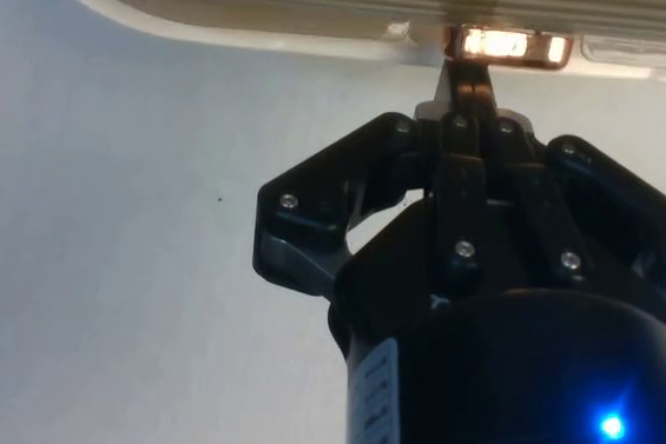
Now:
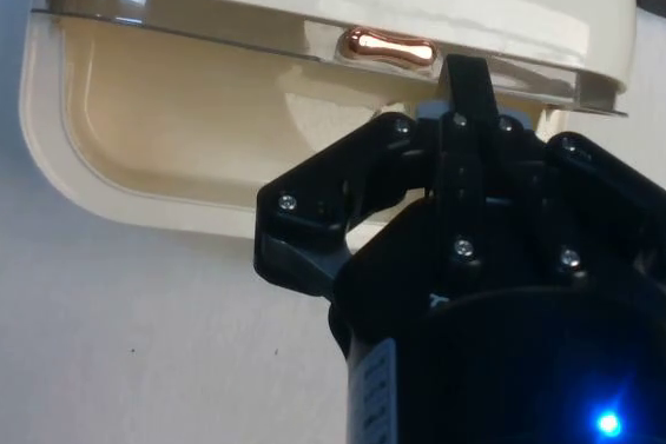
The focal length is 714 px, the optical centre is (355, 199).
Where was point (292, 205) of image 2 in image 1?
moved
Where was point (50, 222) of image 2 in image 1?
[85, 23]
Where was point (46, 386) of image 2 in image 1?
[112, 236]
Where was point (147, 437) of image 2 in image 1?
[241, 295]
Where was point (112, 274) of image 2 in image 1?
[178, 97]
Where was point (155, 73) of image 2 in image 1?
out of view
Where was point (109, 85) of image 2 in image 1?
out of view
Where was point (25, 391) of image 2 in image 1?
[87, 241]
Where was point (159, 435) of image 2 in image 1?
[255, 293]
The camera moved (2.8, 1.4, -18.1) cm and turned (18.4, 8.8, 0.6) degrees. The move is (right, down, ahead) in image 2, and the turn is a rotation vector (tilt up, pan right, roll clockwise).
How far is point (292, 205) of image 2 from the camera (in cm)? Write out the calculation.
In image 1: it moved, so can't triangulate
Estimated depth: about 15.4 cm
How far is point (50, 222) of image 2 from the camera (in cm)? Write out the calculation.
In image 1: (85, 23)
Lens distortion: small
Without the rotation = (85, 23) rotated by (-18.4, -8.8, -0.6) degrees = (-41, 256)
Disparity in x = -41 - 50 = -91 px
Pixels from centre = -41 - 355 = -396 px
Depth = (focal length * move right - pixels from centre * move ahead) / disparity = (714 * 2.8 - (-396) * (-18.1)) / (-91) = (1999.2 - 7167.6) / (-91) = -5168.4 / (-91) = 56.8 cm
